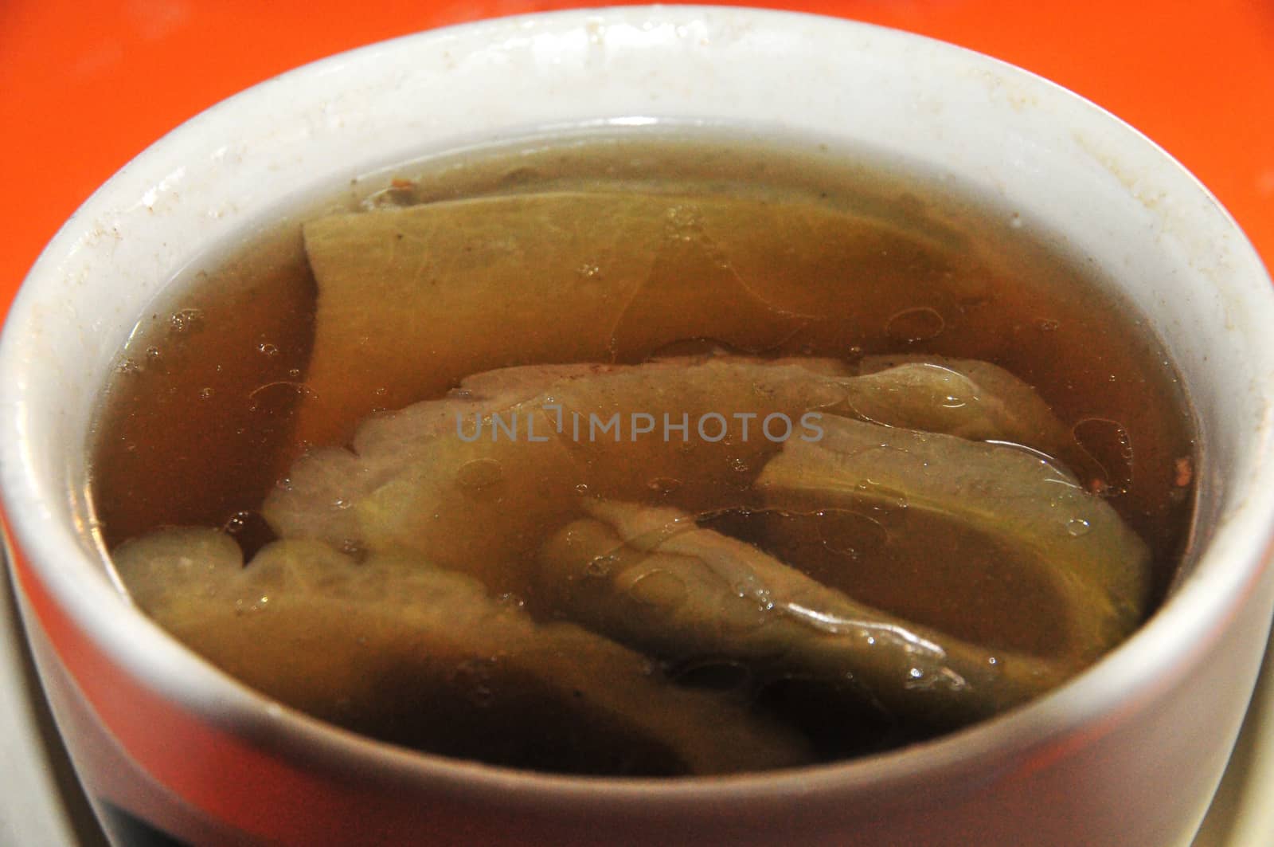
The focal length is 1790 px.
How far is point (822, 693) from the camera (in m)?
0.12
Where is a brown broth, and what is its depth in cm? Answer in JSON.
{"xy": [986, 307], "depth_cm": 16.3}
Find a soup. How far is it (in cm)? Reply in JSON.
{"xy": [642, 458], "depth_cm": 14.2}
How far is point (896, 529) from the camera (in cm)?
13.5
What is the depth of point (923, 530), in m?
0.13
